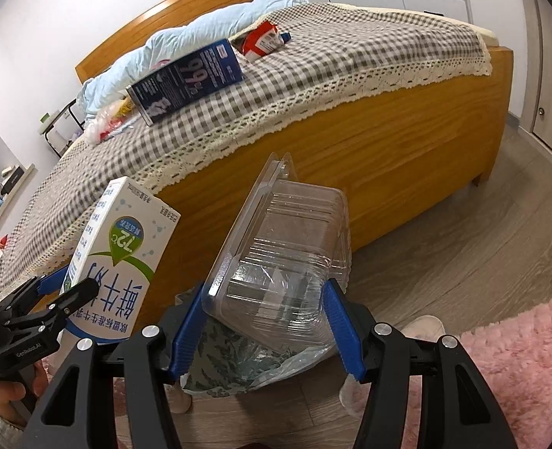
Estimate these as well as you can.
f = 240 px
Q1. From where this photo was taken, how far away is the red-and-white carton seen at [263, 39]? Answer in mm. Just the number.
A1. 290

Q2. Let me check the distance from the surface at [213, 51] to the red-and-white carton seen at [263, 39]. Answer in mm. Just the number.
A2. 135

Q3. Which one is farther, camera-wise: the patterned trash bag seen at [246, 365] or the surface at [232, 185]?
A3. patterned trash bag seen at [246, 365]

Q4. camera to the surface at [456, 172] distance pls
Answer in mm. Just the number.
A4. 416

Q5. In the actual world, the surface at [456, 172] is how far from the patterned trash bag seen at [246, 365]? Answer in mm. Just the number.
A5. 635

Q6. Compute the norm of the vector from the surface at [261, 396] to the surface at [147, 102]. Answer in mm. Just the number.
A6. 569

